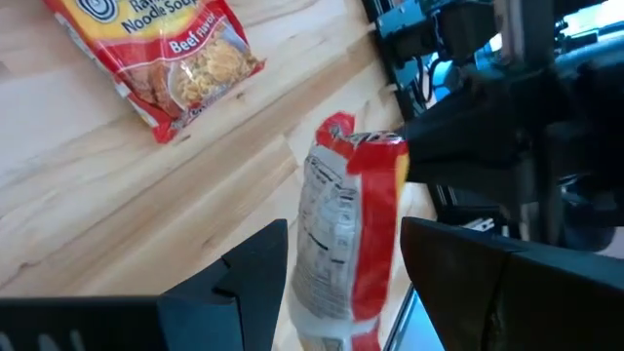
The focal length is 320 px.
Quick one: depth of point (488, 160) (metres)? Approximately 0.146 metres.
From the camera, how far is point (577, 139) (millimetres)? Around 130 millimetres.
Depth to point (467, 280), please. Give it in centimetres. It's roughly 7.0 centimetres from the lens.
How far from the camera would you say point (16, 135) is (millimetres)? Roughly 187 millimetres.
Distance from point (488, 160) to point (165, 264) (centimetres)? It's about 23.8 centimetres.
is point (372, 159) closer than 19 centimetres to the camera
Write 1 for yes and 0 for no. 1
